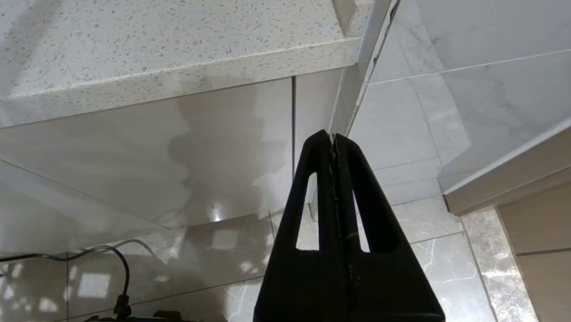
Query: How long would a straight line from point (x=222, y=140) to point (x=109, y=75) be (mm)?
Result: 179 mm
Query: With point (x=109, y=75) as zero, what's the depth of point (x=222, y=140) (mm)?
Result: 165 mm
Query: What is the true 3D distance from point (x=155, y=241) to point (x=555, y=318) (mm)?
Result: 1188 mm
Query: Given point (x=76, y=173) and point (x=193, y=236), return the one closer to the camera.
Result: point (x=76, y=173)
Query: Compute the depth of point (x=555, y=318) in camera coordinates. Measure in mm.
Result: 988 mm
